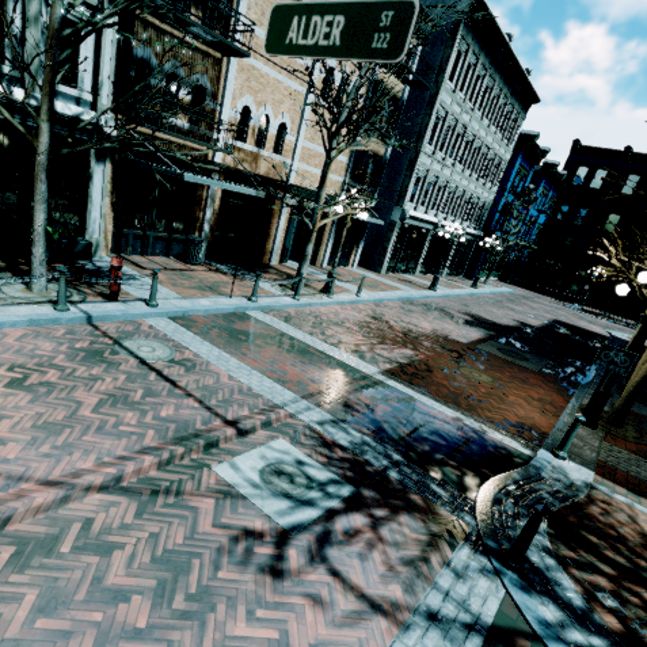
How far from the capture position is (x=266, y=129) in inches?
661

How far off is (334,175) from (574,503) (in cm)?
1742

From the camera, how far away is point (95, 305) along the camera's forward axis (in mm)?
8849

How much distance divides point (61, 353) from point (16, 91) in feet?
22.7

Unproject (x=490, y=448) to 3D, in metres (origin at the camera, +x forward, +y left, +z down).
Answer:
(7.81, -2.97, 2.27)

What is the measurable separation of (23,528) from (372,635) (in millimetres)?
3243

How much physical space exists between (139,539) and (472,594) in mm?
3412

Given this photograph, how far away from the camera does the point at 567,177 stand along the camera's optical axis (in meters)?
52.2

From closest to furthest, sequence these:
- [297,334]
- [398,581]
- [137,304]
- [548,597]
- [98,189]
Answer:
[398,581] < [548,597] < [137,304] < [297,334] < [98,189]

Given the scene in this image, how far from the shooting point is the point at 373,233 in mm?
26113

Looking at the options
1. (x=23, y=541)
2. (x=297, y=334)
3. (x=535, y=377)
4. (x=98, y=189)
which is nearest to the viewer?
(x=23, y=541)

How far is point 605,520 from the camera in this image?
6.33 m

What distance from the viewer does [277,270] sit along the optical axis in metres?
18.4

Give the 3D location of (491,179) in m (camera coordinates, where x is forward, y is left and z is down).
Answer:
(34.93, -12.52, -10.60)

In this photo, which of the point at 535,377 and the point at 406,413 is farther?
the point at 535,377

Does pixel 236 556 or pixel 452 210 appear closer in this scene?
pixel 236 556

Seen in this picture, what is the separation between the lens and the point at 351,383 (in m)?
8.98

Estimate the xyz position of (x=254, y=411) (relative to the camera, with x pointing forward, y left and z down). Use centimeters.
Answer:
(674, 111, 142)

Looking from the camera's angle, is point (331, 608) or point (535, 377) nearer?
point (331, 608)

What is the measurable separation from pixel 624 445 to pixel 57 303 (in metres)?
12.0

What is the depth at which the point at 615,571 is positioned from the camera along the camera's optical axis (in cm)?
537

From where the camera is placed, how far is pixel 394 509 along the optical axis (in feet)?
17.5

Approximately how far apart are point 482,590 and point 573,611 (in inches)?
38.8
